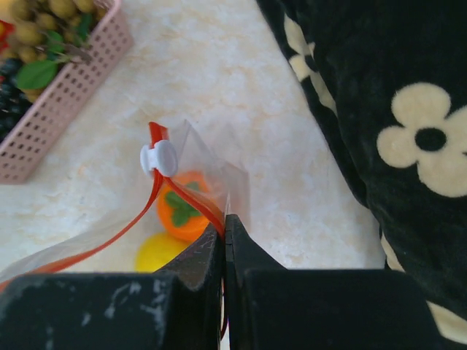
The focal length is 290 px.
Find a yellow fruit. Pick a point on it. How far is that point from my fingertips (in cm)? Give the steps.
Where the fingertips would meet: pixel (226, 216), depth ≈ 14.9 cm
Yellow fruit: pixel (28, 34), depth ≈ 31.8 cm
Forward = object depth - fingertip depth = 31.8 - 14.9 = 16.9 cm
Right of the fingertips ≈ -22.7 cm
Down from the fingertips ≈ -18.1 cm
Total distance = √(forward² + right² + down²) = √(16.9² + (-22.7)² + (-18.1)²) = 33.6 cm
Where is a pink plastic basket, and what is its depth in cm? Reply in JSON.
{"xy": [28, 142], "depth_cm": 35.2}
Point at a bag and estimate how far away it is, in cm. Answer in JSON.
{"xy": [198, 181], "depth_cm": 40.1}
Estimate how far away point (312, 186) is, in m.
0.405
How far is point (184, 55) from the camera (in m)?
0.423
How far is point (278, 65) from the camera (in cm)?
42.3
